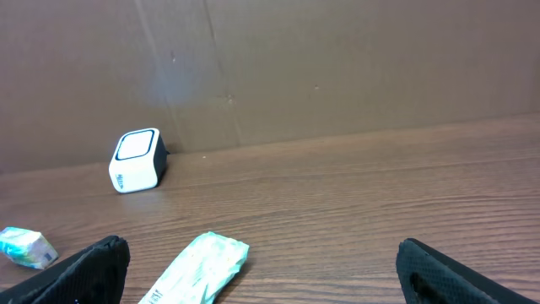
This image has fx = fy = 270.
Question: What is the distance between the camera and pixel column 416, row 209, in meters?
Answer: 0.363 m or so.

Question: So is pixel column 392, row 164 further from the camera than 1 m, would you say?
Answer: nope

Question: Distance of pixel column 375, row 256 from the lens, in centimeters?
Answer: Maybe 30.6 cm.

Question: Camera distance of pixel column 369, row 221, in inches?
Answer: Somewhere near 14.1 in.

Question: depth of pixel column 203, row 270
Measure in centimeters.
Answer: 29.7 cm from the camera.

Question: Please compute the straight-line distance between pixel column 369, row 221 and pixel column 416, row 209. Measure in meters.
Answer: Around 0.068 m, point to point.

